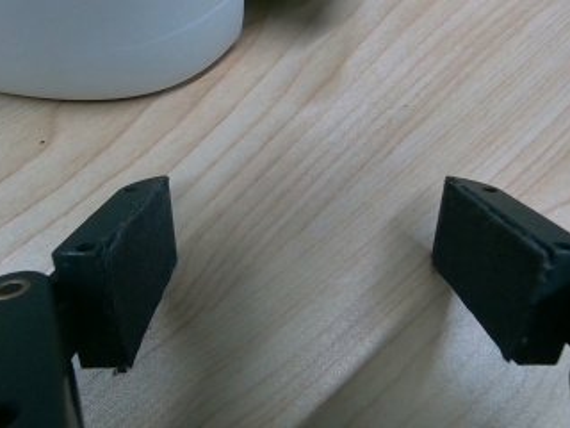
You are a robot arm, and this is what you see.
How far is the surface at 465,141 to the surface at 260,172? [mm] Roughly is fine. 65 mm.
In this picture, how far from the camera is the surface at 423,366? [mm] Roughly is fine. 94 mm.
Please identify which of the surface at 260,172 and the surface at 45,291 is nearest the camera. The surface at 45,291.
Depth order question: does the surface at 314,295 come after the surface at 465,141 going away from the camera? No.
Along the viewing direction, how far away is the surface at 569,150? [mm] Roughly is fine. 122 mm.
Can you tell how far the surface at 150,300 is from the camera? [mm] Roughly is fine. 80 mm.
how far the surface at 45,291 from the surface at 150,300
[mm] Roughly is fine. 22 mm.
